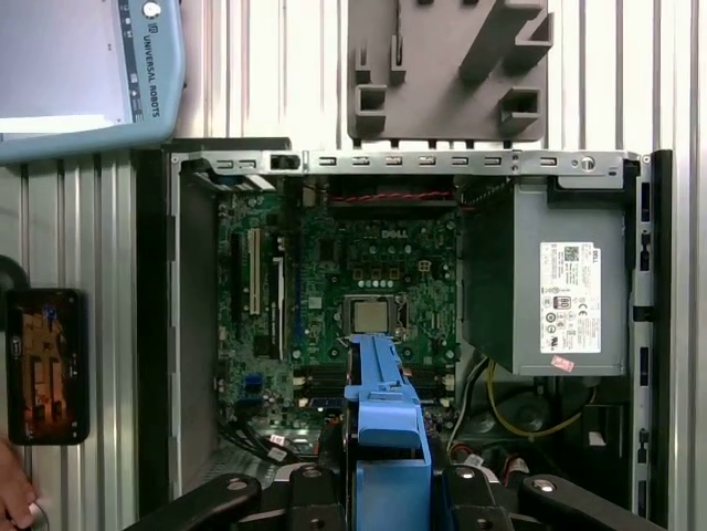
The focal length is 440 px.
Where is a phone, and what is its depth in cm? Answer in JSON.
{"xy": [45, 336], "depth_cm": 45.3}
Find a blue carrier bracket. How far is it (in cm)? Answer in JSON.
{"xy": [393, 481], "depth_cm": 12.3}
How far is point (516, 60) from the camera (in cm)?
44.1
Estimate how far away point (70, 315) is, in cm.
45.3
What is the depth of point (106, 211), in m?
0.46
